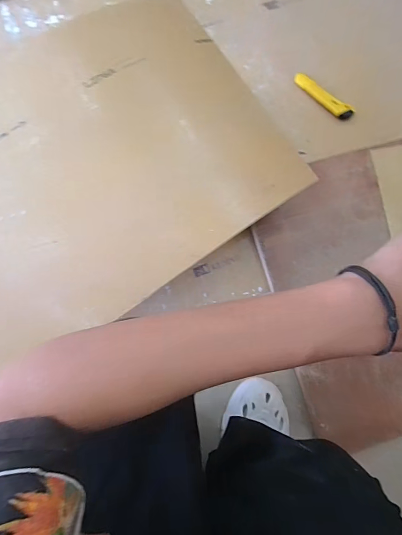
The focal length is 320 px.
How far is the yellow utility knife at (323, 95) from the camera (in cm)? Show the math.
Edge pixels: (294, 77), (351, 117)
Physical size across the view ≈ 15.3 cm
Size in the image = √((351 - 294)² + (117 - 77)²) = 70 px
Distance from the camera = focal length × physical size / size in the image = 320 × 15.3 / 70 = 69.9 cm
